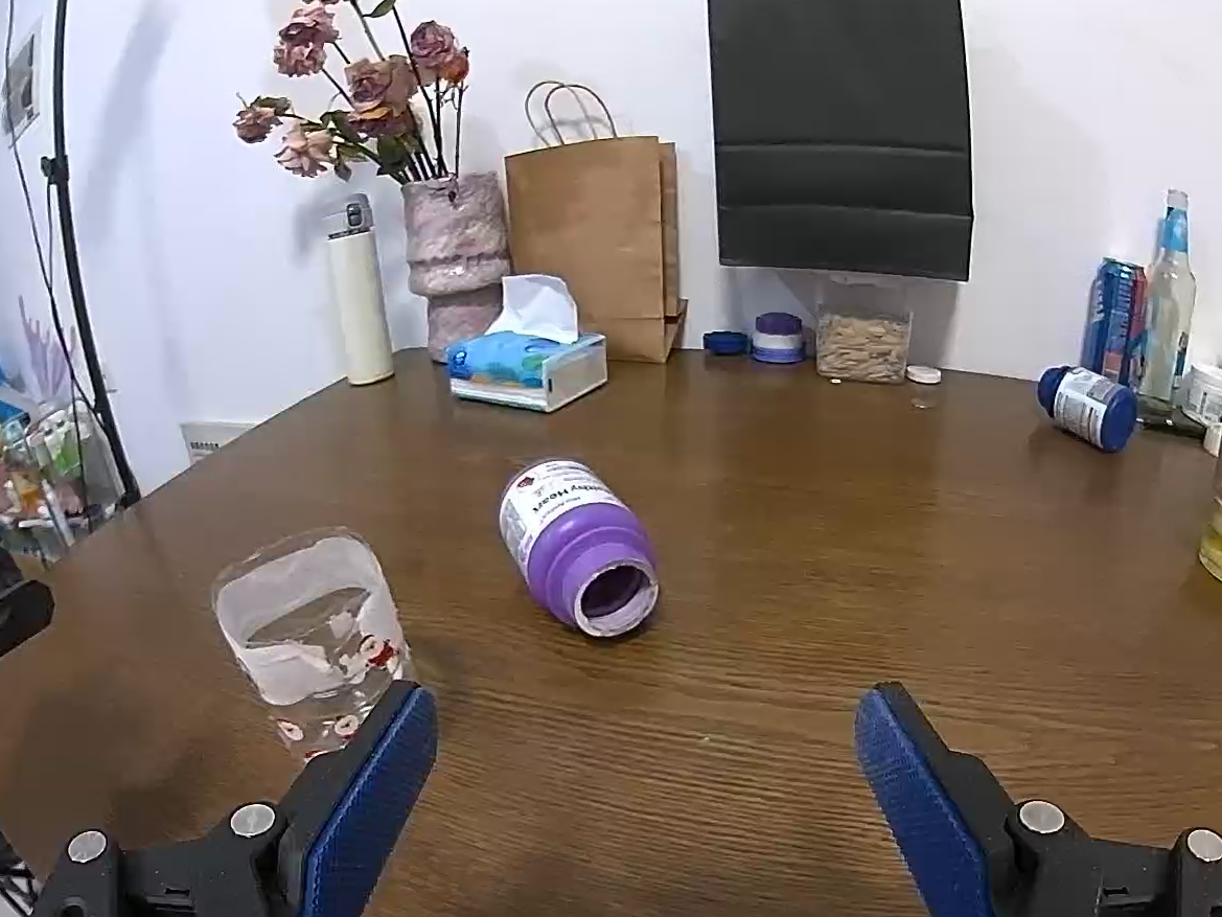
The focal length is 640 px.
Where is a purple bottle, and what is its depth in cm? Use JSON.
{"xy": [579, 546], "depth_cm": 28.3}
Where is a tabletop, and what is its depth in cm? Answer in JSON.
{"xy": [762, 535], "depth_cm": 38.8}
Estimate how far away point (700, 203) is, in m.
0.691
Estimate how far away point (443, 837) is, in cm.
21.0
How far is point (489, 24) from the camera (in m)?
0.632
